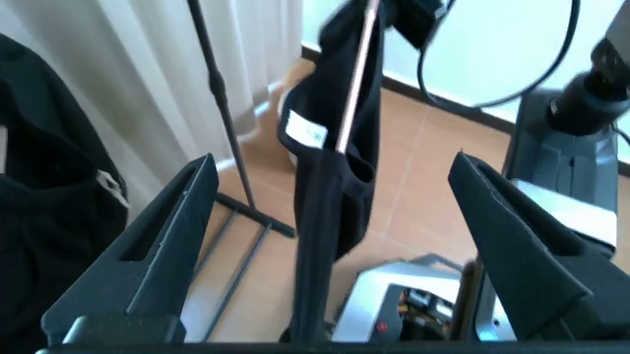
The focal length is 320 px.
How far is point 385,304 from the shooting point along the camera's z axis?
1.098 metres

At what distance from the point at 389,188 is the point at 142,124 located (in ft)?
3.490

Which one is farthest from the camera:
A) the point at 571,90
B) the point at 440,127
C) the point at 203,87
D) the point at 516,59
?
the point at 440,127

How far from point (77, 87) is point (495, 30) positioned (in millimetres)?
1431

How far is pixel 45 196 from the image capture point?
1.104ft

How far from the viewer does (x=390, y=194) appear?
4.878ft

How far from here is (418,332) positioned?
108.0cm

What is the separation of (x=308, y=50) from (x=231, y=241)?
3.678ft

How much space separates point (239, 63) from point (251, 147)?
1.752 ft

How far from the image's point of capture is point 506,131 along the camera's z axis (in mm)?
1638

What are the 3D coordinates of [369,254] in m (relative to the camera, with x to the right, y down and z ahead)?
(0.246, 0.327, 1.348)

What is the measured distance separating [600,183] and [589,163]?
3.4 cm

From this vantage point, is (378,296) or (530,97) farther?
(378,296)

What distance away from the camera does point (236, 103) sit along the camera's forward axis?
1295 millimetres

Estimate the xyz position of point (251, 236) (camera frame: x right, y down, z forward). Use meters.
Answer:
(-0.258, 0.254, 1.363)

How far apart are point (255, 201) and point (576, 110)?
1226 millimetres

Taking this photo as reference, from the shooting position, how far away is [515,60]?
1326mm

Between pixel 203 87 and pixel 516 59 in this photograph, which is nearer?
pixel 203 87

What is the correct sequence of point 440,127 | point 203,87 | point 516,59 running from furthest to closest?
point 440,127 → point 516,59 → point 203,87

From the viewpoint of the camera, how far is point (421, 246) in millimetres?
1370

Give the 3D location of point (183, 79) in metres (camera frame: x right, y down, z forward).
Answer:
(-0.382, -0.294, 0.944)

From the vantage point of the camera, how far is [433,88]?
1.625 meters

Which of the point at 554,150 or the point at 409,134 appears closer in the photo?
the point at 554,150
